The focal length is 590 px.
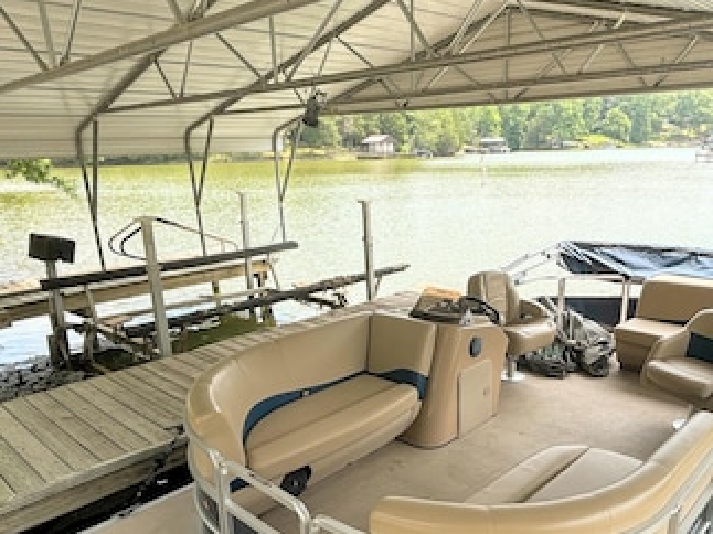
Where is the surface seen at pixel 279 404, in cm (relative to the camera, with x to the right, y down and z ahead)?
(-44, 84, 346)

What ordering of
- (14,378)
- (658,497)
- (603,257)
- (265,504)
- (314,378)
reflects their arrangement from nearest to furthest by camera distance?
(658,497), (265,504), (314,378), (603,257), (14,378)

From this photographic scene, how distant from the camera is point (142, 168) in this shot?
96.9 ft

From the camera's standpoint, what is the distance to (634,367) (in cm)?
473

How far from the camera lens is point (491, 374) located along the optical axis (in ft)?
12.7

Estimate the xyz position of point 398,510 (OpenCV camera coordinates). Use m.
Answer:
(0.13, 0.76, 1.73)

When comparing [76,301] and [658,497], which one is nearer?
[658,497]

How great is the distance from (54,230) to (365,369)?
13.5 metres

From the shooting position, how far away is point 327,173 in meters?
26.2

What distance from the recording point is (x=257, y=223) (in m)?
15.1

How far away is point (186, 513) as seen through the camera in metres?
3.07

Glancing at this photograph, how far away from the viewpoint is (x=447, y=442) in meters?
3.66

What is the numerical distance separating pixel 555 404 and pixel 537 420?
33cm

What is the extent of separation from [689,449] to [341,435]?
1.75 m

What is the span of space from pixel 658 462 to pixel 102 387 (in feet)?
14.4

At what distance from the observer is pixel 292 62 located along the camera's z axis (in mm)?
5603

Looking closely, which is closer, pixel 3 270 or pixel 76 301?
pixel 76 301

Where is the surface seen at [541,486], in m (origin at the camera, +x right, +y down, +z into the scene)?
(0.84, 0.99, 2.46)

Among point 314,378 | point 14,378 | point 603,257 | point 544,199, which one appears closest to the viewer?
point 314,378

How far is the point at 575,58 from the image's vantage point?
7.45 meters

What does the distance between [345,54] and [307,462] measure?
7.05 meters

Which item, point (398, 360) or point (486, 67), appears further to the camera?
point (486, 67)

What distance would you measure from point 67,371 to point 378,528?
677 centimetres
